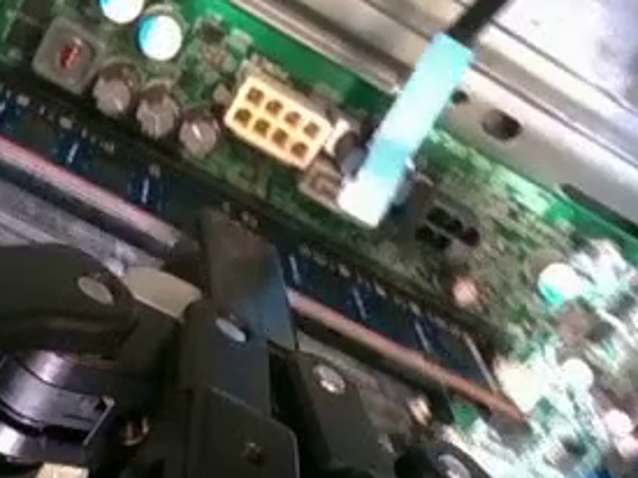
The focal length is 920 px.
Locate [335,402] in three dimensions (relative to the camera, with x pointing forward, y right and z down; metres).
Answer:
(0.120, 0.002, 0.021)

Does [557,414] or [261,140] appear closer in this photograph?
[261,140]

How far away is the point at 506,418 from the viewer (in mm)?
199

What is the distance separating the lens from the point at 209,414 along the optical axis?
0.094 meters

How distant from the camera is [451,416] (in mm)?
209

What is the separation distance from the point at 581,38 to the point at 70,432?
0.475 ft

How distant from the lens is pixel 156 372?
111 mm

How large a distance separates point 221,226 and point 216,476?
74mm

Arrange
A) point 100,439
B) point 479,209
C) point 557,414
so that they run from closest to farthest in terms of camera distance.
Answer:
1. point 100,439
2. point 479,209
3. point 557,414

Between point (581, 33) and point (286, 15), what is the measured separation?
0.208 ft

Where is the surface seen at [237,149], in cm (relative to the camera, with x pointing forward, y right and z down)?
(18.5, -1.7, -1.8)

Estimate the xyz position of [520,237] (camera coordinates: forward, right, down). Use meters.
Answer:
(0.204, 0.042, 0.000)

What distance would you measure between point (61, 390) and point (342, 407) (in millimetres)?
37

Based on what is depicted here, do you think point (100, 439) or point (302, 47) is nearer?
point (100, 439)

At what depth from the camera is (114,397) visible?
0.353 feet

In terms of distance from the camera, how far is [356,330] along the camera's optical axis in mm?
176

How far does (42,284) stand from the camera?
0.343 ft

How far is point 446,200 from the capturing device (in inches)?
7.53

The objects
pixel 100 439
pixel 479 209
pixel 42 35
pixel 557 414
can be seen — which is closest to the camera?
pixel 100 439

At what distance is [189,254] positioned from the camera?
14.7cm

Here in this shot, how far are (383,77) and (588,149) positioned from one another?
0.050 metres

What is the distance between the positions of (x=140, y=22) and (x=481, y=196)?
79mm

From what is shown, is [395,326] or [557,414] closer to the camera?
[395,326]
